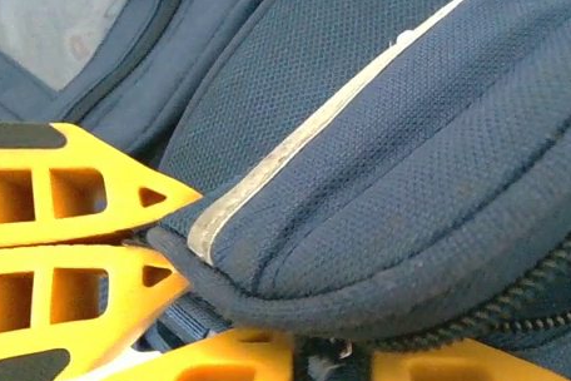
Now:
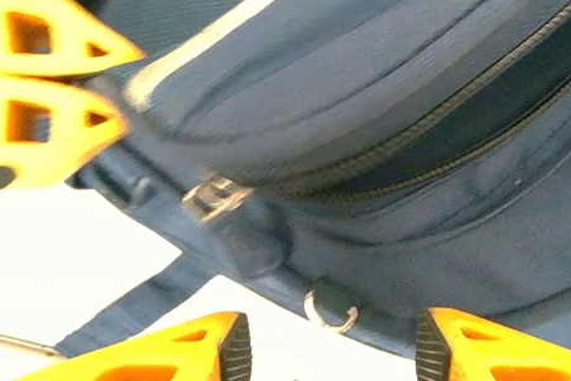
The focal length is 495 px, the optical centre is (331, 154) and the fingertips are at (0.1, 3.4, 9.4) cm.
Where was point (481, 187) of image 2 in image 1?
out of view
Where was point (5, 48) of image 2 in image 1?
[55, 210]
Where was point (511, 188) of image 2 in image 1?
out of view
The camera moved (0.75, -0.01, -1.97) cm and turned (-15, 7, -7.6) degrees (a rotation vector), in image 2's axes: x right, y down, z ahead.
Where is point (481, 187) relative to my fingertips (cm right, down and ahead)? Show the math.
Match in image 1: out of view, so can't triangulate
Depth by eye ≈ 12.2 cm
Right of the camera = (x - centre x) · depth / focal length = (481 - 331) · 12.2 / 495 = 3.7 cm
Down from the camera = (y - centre y) · depth / focal length = (187 - 154) · 12.2 / 495 = 0.8 cm
Offset = (right, down, depth) - fingertips = (3.7, 0.8, 12.2) - (0.1, 3.4, 9.4) = (3.6, -2.6, 2.8) cm
If I closed now, would that point be between the fingertips? no
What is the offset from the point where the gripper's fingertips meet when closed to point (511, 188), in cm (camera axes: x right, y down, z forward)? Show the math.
Match in image 1: out of view, so can't triangulate
Depth by eye ≈ 12.5 cm
Right of the camera = (x - centre x) · depth / focal length = (511 - 331) · 12.5 / 495 = 4.5 cm
Down from the camera = (y - centre y) · depth / focal length = (188 - 154) · 12.5 / 495 = 0.9 cm
Offset = (right, down, depth) - fingertips = (4.5, 0.9, 12.5) - (0.1, 3.4, 9.4) = (4.4, -2.5, 3.1) cm
If I closed now, would that point be between the fingertips? no
